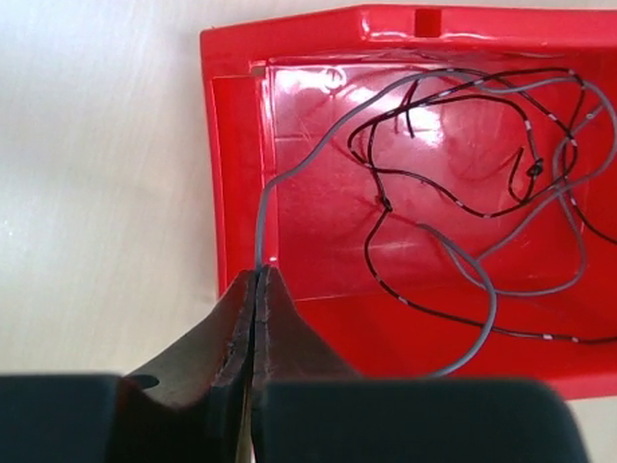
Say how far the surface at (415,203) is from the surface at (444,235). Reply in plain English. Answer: The surface at (444,235) lies at a distance from the surface at (415,203) of about 21 millimetres.
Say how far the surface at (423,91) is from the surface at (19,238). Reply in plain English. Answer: The surface at (19,238) lies at a distance from the surface at (423,91) of about 170 millimetres.
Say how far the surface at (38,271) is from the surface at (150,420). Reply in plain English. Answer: The surface at (150,420) lies at a distance from the surface at (38,271) of about 192 millimetres.
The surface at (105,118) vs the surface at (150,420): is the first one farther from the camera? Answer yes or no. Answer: yes
